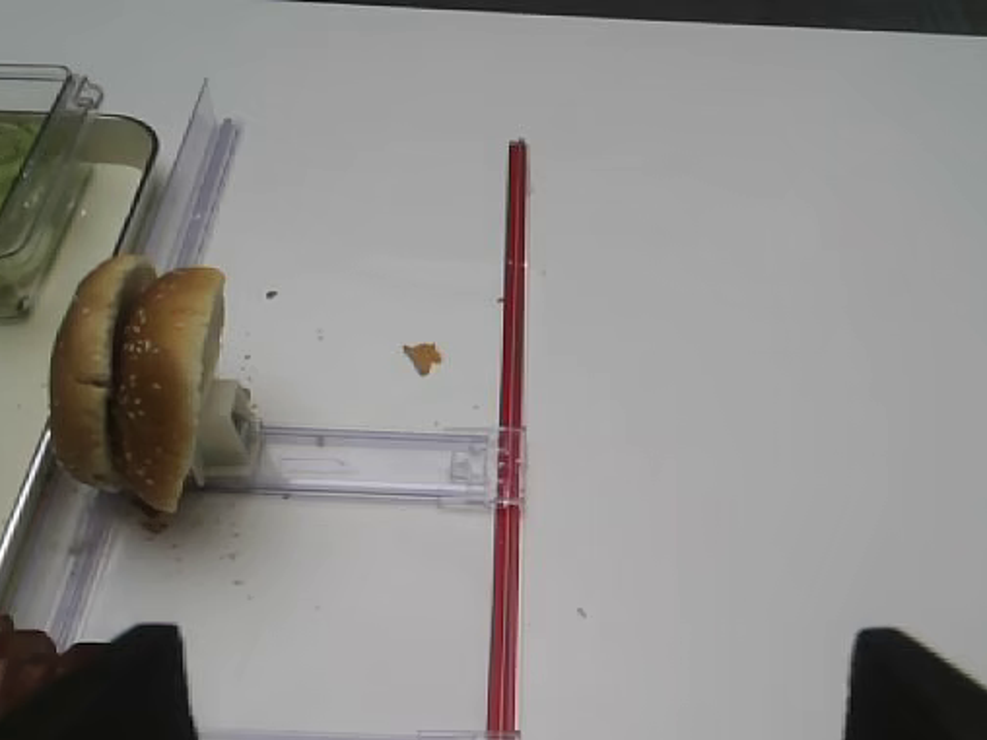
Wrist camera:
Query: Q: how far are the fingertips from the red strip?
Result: Approximately 247 mm.
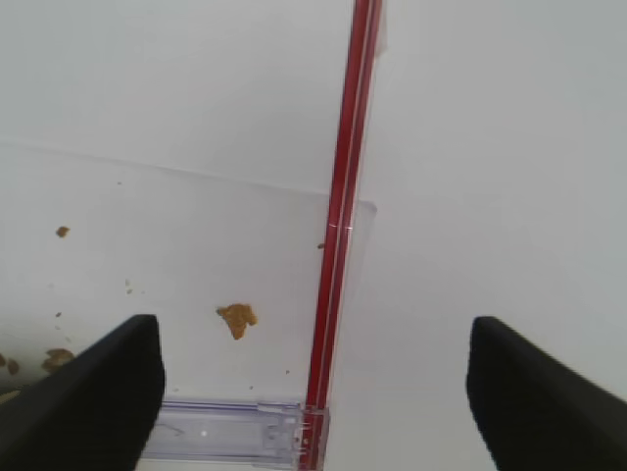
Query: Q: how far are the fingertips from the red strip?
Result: Approximately 132 mm.
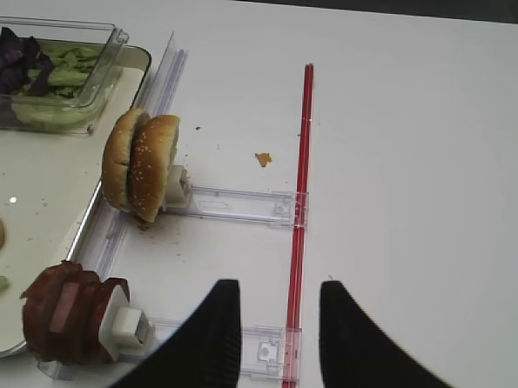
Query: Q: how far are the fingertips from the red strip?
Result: Approximately 257 mm.
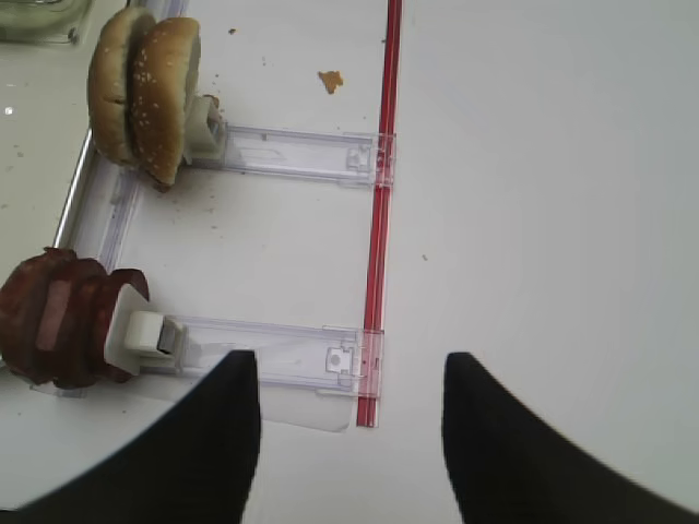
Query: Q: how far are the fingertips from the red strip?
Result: Approximately 277 mm.
